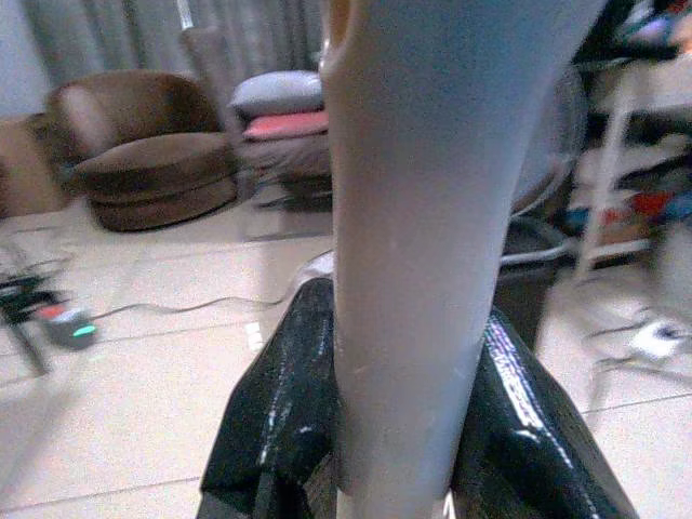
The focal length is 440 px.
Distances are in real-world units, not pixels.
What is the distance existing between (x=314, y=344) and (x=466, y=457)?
2.8cm

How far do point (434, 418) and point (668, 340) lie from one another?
1260mm

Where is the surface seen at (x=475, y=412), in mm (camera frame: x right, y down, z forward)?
(18, 21, 62)

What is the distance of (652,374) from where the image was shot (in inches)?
39.74

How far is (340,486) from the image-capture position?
0.072 m

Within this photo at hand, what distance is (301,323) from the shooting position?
6.9cm

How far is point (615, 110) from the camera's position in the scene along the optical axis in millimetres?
1102

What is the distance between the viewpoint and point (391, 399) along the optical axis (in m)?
0.061

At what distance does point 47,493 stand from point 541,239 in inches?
46.28

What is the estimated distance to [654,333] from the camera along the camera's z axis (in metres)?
1.071

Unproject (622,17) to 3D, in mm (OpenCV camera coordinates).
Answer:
(617, -547, 981)

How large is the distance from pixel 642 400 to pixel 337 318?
3.755 ft

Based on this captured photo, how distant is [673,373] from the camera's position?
1008 millimetres

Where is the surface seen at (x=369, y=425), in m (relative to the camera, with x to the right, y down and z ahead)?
(0.003, 0.024, 0.064)

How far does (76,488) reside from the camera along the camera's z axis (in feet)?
2.929

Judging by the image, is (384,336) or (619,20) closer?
(384,336)

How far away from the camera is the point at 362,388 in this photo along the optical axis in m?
0.062

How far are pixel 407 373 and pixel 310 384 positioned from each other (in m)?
0.013

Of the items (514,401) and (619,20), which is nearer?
(514,401)
